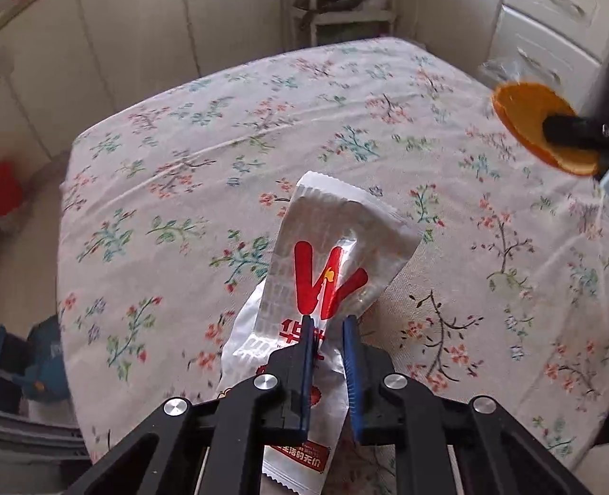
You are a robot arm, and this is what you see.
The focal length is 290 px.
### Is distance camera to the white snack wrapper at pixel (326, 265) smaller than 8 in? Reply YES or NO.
YES

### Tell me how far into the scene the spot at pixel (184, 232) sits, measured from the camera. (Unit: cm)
About 18.2 cm

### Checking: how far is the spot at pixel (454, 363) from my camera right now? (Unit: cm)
About 13.0 cm

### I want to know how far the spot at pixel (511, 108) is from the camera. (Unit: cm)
About 11.2 cm

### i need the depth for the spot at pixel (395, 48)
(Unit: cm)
About 34.5 cm

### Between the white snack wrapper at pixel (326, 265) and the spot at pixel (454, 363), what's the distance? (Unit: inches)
About 3.3 in

